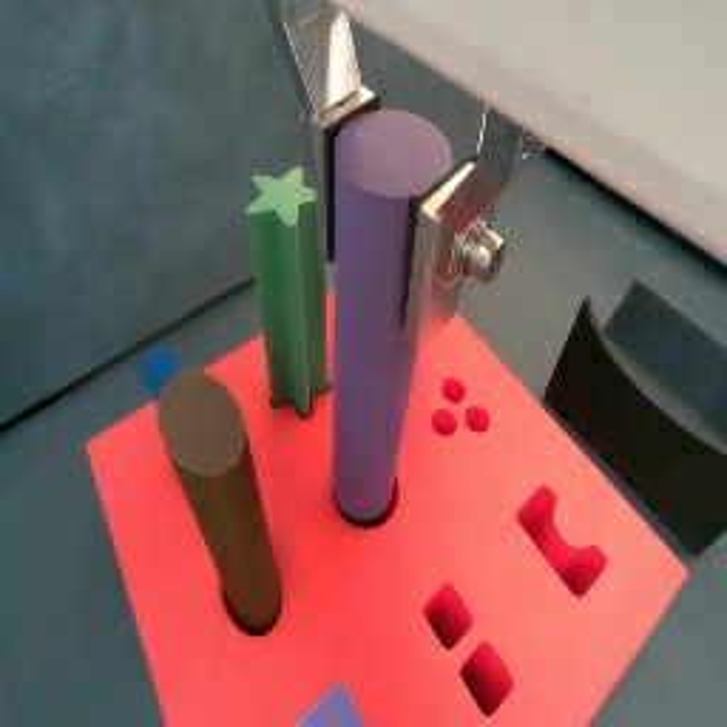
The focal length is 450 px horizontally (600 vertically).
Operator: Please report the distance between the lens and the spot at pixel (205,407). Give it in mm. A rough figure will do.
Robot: 139 millimeters.
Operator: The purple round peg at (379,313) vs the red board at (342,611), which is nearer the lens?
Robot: The purple round peg.
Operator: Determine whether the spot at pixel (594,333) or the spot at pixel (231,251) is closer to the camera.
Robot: The spot at pixel (594,333).
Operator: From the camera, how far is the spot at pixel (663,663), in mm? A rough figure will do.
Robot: 245 millimeters.
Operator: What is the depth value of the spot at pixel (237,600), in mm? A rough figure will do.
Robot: 188 millimeters.
